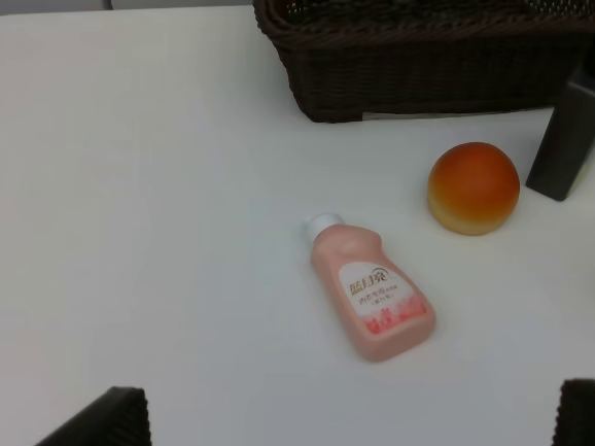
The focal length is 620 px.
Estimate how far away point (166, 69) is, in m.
0.584
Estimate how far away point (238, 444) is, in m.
0.384
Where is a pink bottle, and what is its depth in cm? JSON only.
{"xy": [387, 316], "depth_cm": 39.9}
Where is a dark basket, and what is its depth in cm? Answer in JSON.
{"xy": [357, 57], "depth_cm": 48.7}
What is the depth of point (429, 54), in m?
0.490
